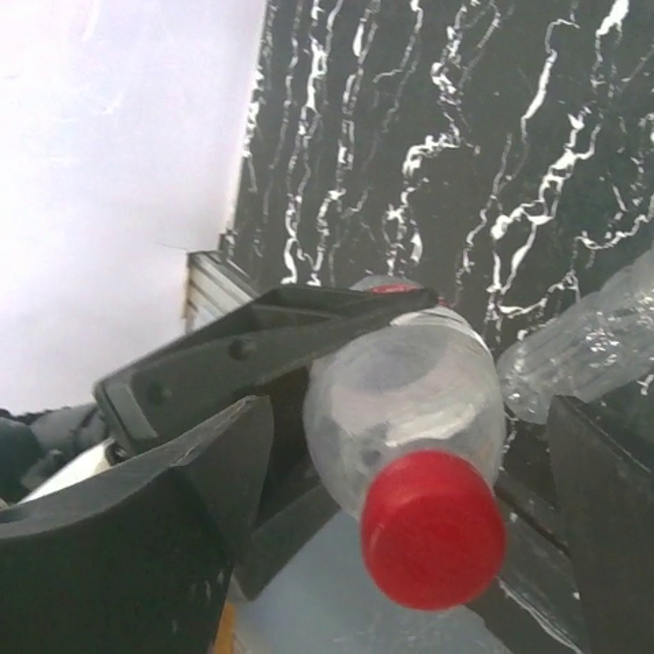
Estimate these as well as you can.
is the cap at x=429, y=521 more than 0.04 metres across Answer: no
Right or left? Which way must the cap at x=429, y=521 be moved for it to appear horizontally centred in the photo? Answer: left
